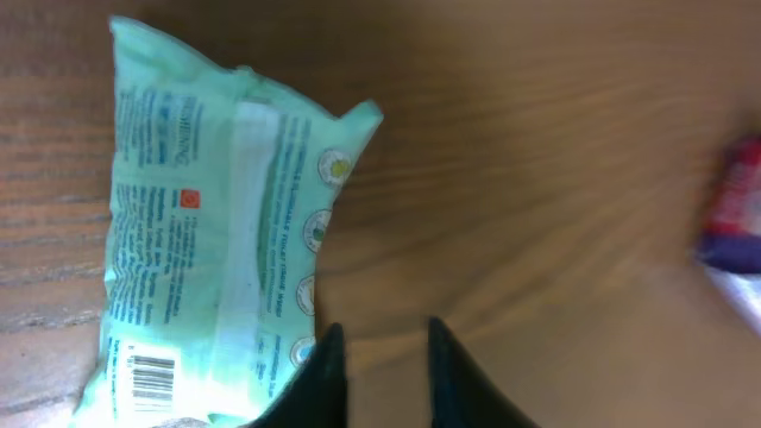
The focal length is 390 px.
Q: After a horizontal flip of the image, would the packet at pixel [730, 239] sit on the right side of the wipes pack at pixel [236, 156]?
A: No.
Q: If you stood in front of the camera looking at it, would the wipes pack at pixel [236, 156] be on your left?
A: No.
Q: Could a small leftward step, from the camera's view, help line the gripper up with the packet at pixel [730, 239]?
A: No.
